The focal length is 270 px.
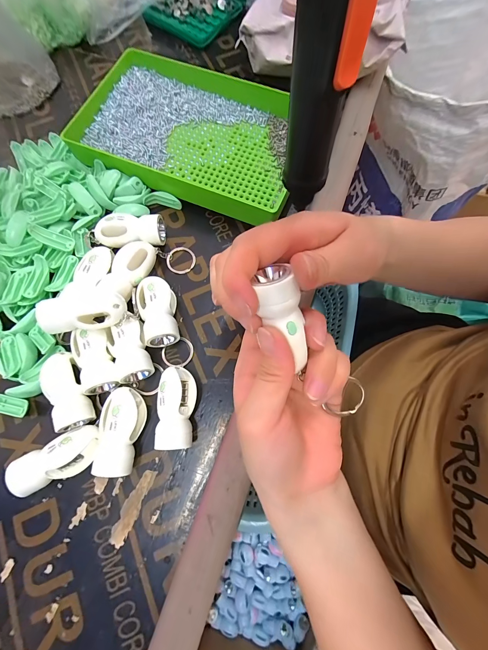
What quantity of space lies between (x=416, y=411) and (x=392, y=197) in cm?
44.1

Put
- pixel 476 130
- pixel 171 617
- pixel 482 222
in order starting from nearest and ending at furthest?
pixel 171 617 → pixel 482 222 → pixel 476 130

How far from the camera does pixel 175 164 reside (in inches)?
12.11

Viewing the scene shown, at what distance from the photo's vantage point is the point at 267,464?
5.99 inches

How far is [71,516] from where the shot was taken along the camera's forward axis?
226mm

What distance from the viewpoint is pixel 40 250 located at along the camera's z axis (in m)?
0.279

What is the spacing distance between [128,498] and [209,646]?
73.4 cm

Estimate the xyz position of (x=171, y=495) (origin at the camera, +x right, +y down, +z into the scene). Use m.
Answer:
(-0.060, 0.142, 0.229)

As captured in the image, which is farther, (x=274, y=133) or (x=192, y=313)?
(x=274, y=133)

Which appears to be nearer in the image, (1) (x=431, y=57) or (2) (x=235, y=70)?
(2) (x=235, y=70)

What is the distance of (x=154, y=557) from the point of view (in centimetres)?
21.7

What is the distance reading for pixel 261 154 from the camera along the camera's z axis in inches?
12.11

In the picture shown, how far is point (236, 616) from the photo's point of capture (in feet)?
2.247

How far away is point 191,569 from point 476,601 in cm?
18.8

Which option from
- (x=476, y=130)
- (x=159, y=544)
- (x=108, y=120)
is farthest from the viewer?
(x=476, y=130)

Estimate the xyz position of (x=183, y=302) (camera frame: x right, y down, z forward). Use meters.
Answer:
(-0.060, -0.023, 0.276)

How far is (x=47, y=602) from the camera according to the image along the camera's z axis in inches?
8.27

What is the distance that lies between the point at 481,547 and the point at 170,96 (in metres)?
0.498

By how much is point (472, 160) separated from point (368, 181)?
8.80 inches

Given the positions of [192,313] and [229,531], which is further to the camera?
[192,313]

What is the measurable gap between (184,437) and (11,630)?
0.619 feet

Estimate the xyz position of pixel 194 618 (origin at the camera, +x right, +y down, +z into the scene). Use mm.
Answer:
(-36, 211, 197)

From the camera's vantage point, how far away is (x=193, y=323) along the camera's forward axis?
27.1cm
